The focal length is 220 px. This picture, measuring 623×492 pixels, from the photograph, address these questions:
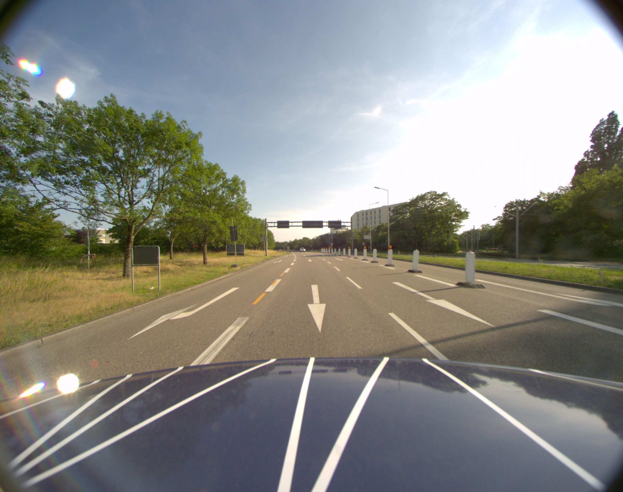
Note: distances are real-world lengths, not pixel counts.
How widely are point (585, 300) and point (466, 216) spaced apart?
45.4 meters

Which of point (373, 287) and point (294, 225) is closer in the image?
point (373, 287)

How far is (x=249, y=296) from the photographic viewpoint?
7.87 meters

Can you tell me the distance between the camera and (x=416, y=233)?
49985 mm

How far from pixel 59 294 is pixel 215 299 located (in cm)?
599

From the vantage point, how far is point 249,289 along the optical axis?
30.1 ft

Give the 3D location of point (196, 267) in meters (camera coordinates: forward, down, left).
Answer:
(18.74, 1.60, 9.99)

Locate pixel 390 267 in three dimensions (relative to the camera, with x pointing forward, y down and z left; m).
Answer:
(15.41, 1.36, -5.47)

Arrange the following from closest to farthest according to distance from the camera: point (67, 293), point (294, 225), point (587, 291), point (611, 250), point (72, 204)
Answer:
point (587, 291) → point (67, 293) → point (72, 204) → point (611, 250) → point (294, 225)

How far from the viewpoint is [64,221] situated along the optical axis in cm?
2557

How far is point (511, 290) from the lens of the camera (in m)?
7.37

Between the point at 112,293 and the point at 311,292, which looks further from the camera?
the point at 112,293

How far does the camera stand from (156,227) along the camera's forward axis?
2381cm

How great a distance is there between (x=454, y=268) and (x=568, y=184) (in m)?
48.1

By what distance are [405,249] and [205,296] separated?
177 ft

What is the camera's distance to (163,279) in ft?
40.0

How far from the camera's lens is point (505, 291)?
7132mm

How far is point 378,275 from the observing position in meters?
11.9

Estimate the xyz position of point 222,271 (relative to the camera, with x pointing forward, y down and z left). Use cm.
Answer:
(1548, 159, 636)

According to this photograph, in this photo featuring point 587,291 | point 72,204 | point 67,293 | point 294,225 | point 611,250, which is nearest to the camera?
point 587,291

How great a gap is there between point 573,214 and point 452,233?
15.7m

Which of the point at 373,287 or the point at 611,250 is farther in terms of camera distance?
the point at 611,250

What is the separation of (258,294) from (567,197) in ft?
144
